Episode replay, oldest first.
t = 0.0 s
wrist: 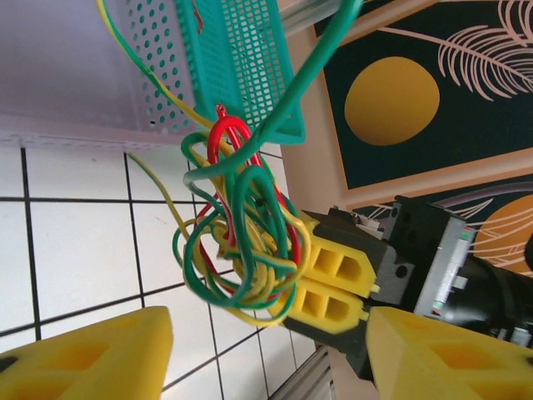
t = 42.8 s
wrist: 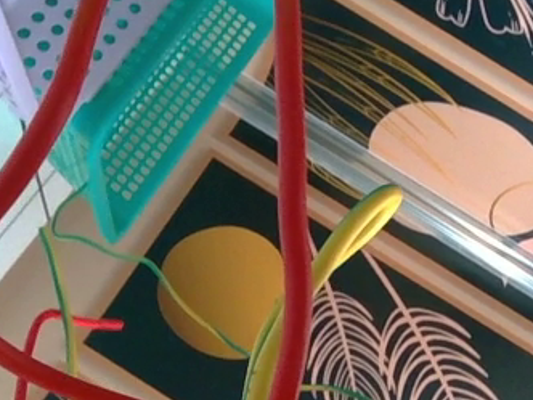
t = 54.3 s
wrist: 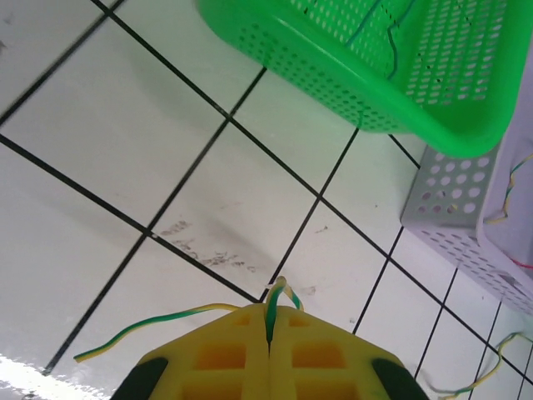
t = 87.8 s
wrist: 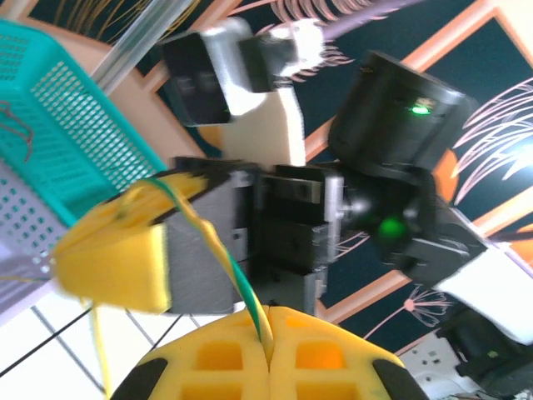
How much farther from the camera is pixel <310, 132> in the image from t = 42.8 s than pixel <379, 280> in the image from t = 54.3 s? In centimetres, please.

60.2 centimeters

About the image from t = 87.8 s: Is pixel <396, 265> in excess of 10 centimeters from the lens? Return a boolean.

true

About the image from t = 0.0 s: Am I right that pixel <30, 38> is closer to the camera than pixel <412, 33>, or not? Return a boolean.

true

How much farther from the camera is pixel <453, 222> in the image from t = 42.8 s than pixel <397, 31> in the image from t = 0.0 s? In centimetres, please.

25.6 centimeters

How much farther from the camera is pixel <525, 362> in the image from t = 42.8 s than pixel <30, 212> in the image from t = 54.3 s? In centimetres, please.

68.3 centimeters

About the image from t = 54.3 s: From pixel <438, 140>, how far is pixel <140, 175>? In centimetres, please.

19.0 centimeters

